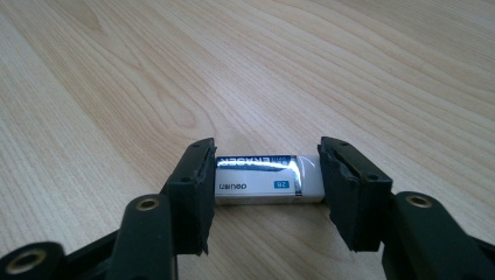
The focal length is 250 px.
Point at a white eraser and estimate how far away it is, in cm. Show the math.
Location: (263, 180)
Endpoints: (268, 155), (269, 203)
Span in pixels = √((269 − 268)² + (203 − 155)²) = 48 px
True span ≈ 1.6 cm
Depth = focal length × true span / span in pixels = 250 × 1.6 / 48 = 8.3 cm
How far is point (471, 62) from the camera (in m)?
0.150
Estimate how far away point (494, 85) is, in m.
0.140
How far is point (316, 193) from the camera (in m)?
0.084
